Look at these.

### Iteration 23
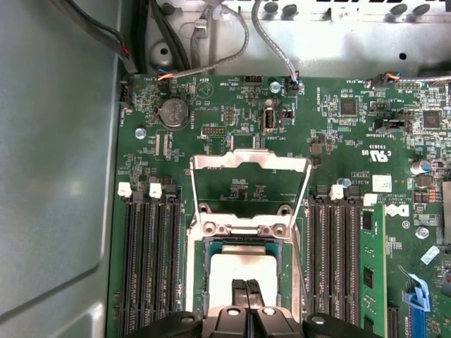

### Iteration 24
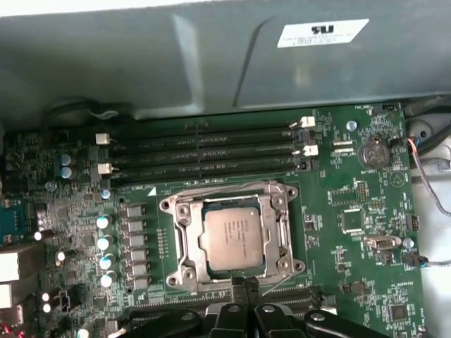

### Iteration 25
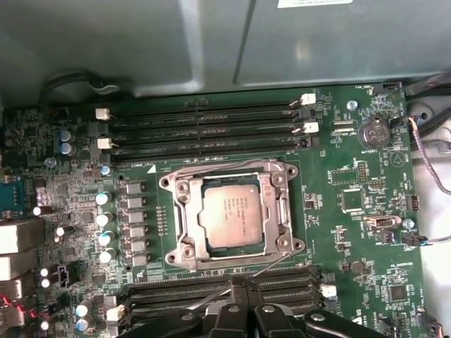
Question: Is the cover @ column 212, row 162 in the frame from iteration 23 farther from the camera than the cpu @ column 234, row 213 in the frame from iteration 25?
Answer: No

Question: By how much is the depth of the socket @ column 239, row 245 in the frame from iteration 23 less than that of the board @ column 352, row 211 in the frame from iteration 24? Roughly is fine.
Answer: 29mm

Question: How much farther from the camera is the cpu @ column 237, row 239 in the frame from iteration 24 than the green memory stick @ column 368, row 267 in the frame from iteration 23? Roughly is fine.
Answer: 29mm

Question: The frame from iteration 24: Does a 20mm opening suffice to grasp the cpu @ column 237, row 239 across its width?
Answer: No

